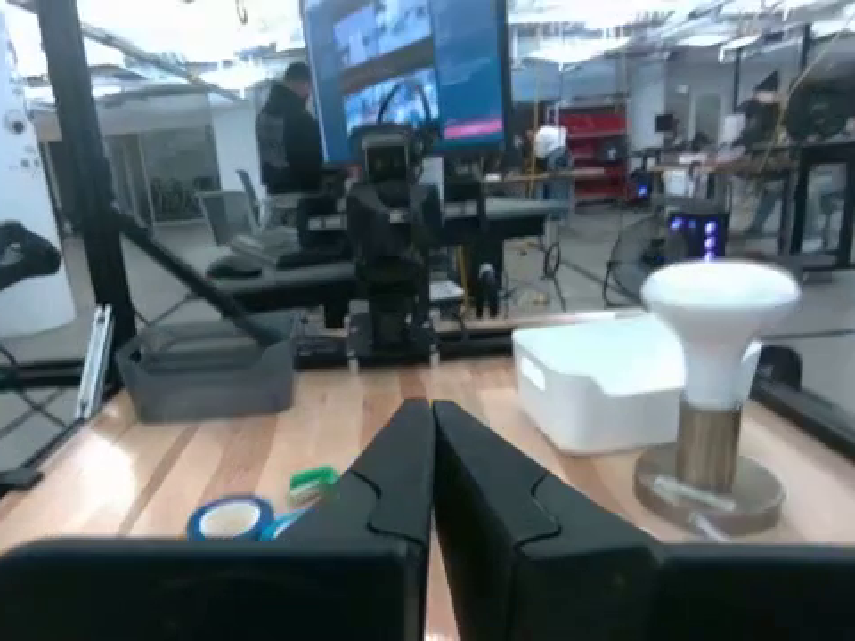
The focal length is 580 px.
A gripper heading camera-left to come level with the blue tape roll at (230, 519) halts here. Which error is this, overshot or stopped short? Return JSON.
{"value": "stopped short"}
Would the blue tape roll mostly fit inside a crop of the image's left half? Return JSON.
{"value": "yes"}
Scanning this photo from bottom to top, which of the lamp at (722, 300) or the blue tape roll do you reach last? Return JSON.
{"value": "the lamp"}
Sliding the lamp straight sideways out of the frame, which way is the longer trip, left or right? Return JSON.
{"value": "left"}
